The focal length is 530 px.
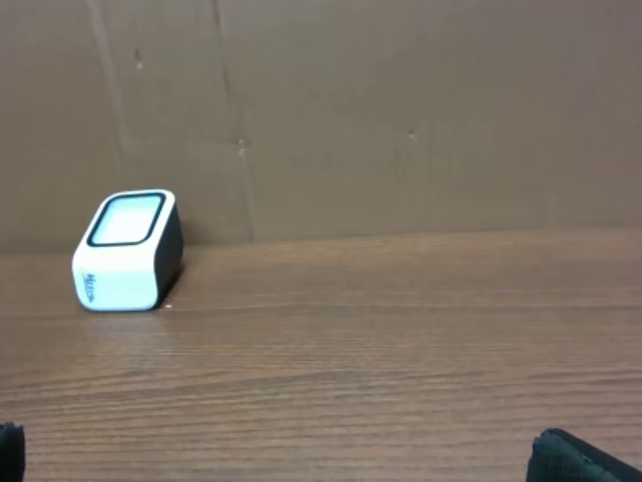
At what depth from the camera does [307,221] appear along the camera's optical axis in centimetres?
63.7

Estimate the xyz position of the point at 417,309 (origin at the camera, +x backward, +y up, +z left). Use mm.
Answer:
(-478, -61, -85)

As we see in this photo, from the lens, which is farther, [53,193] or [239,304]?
[53,193]

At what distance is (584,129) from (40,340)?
0.579m

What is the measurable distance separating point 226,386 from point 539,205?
0.397m

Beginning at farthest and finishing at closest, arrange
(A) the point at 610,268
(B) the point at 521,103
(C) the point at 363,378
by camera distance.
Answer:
(B) the point at 521,103, (A) the point at 610,268, (C) the point at 363,378

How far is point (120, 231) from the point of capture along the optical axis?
1.744ft

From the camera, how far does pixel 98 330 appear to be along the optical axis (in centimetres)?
49.3

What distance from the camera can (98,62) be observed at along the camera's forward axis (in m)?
0.588

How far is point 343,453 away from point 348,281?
0.744 ft

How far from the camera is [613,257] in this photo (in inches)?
20.91

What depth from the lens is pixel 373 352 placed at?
0.427m

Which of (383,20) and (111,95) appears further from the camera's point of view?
(111,95)

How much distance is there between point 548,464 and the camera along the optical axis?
91mm

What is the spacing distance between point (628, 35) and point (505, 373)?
0.353 meters

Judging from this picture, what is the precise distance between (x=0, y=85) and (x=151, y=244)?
306mm

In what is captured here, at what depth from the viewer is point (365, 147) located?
59.4cm

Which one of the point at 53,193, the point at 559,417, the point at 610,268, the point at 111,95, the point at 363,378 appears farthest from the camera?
the point at 53,193

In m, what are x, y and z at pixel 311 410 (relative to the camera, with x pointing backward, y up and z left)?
(-0.370, -0.120, 0.007)

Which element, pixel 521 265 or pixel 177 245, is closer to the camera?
pixel 521 265

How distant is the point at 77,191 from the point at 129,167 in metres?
0.084

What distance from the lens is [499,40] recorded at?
53.7 cm

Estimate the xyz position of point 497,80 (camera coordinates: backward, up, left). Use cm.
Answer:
(-55.2, 16.0, -17.6)
